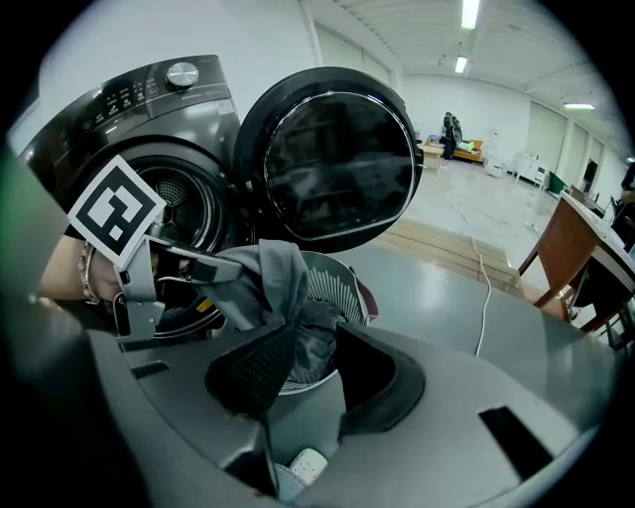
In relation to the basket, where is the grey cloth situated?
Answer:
Partly in and over the basket
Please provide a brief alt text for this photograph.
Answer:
A gripper camera view shows grey fabric at a basket before an open front-loading machine in a large white room.
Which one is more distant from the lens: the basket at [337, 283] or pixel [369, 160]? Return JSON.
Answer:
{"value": "basket at [337, 283]"}
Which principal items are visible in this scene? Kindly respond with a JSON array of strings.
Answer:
["front-loading washing machine or dryer", "open round door", "grey fabric", "basket", "black and white square marker", "hand with a bracelet", "white cable", "brown table or desk", "ceiling lights"]
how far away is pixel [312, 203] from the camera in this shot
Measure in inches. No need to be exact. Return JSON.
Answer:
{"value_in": 13}
